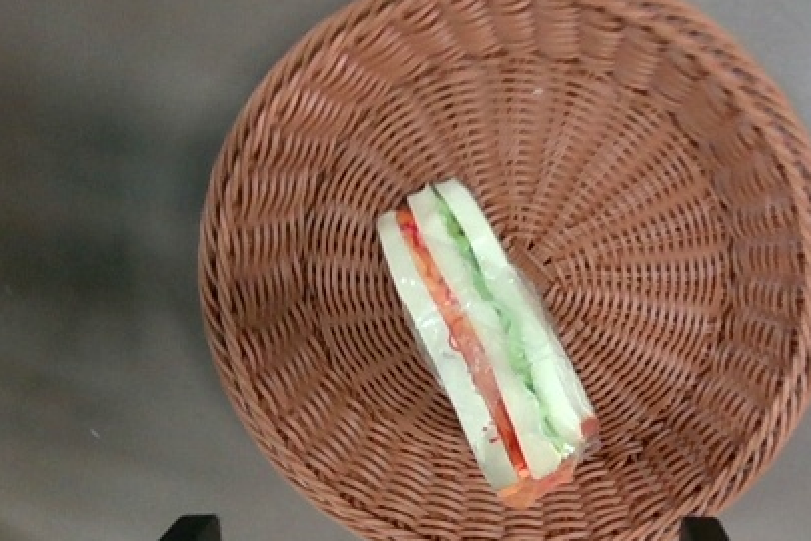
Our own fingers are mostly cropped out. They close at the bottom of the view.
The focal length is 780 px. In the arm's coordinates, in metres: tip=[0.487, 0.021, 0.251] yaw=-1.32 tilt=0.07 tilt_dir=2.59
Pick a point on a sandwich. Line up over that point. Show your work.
Sandwich: pixel (483, 339)
Going straight down, the gripper lands at: (504, 314)
Error right in the image ≈ -0.009 m
Error up in the image ≈ -0.009 m
Image right, in the arm's axes = (cos(yaw), sin(yaw)) = (cos(-1.32), sin(-1.32)) = (0.248, -0.969)
Image up, in the arm's axes = (-sin(yaw), cos(yaw)) = (0.969, 0.248)
Move = error right · image right + error up · image up = -0.009 · (0.248, -0.969) + (-0.009) · (0.969, 0.248) = (-0.011, 0.006) m
New position = tip + move = (0.487, 0.021) + (-0.011, 0.006) = (0.476, 0.027) m
Length of the move = √((-0.011)² + 0.006²) = 0.013 m
Already lined up (within 0.02 m)? 0.013 < 0.02, so yes
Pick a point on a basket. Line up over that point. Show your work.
Basket: pixel (669, 147)
Going straight down, the gripper lands at: (504, 314)
Error right in the image ≈ 0.078 m
Error up in the image ≈ 0.066 m
Image right, in the arm's axes = (cos(yaw), sin(yaw)) = (cos(-1.32), sin(-1.32)) = (0.248, -0.969)
Image up, in the arm's axes = (-sin(yaw), cos(yaw)) = (0.969, 0.248)
Move = error right · image right + error up · image up = 0.078 · (0.248, -0.969) + 0.066 · (0.969, 0.248) = (0.083, -0.059) m
New position = tip + move = (0.487, 0.021) + (0.083, -0.059) = (0.570, -0.038) m
Length of the move = √(0.083² + (-0.059)²) = 0.102 m
Already lined up (within 0.02 m)? 0.102 ≥ 0.02, so no
